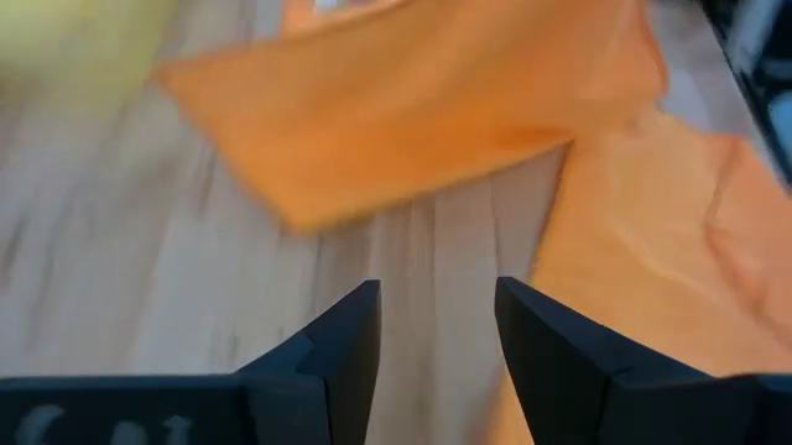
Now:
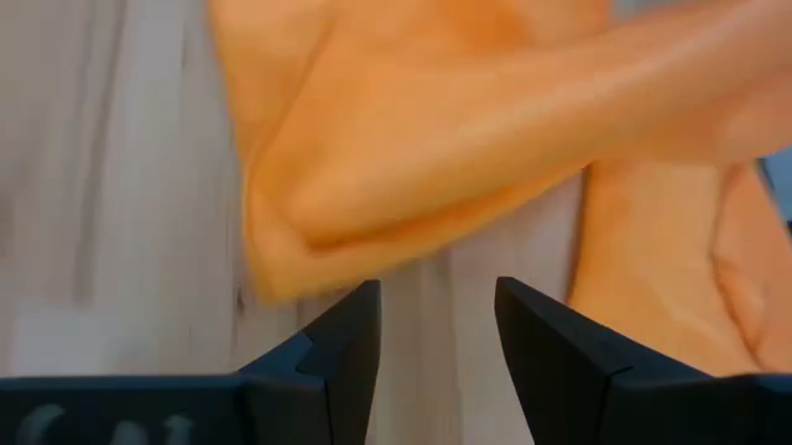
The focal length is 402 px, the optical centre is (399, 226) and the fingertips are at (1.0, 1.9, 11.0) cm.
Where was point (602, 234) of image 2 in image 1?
[575, 200]
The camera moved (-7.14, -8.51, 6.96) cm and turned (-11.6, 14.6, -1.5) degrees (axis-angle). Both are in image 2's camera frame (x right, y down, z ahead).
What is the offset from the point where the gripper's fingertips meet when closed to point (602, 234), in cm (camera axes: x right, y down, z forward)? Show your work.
In image 1: (575, 200)
Lens distortion: small
Corrected for the turn = (575, 200) rotated by (11.6, -14.6, 1.5) degrees = (468, 124)
Shift in x = 468 - 602 = -134 px
Pixels from centre = 468 - 399 = 69 px
Depth = (focal length * move right - pixels from centre * move ahead) / shift = (402 * (-7.14) - 69 * 6.96) / (-134) = (-2870.28 - 480.24) / (-134) = -3350.52 / (-134) = 25.0 cm
Right of the camera = (x - centre x) * depth / focal length = (602 - 399) * 25.0 / 402 = 12.6 cm
Down from the camera = (y - centre y) * depth / focal length = (234 - 226) * 25.0 / 402 = 0.5 cm
From the fingertips = (right, down, depth) - fingertips = (12.6, 0.5, 25.0) - (1.0, 1.9, 11.0) = (11.6, -1.4, 14.0) cm
If I closed now, would that point be between the fingertips? no
